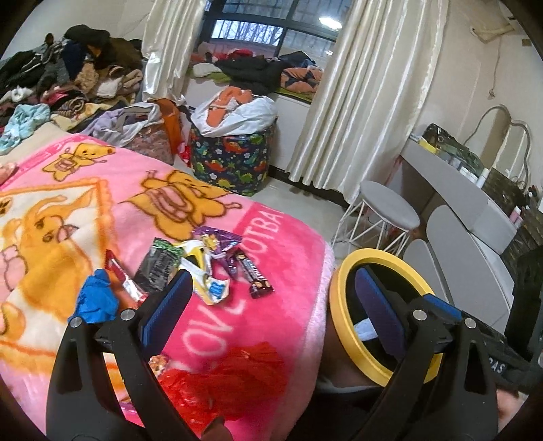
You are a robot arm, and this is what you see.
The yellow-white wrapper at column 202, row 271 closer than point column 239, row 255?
yes
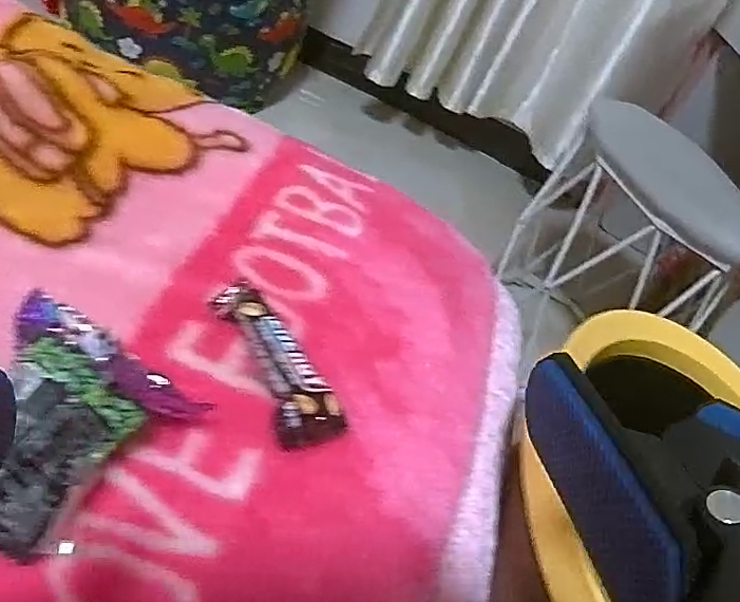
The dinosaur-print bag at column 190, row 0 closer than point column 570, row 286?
yes
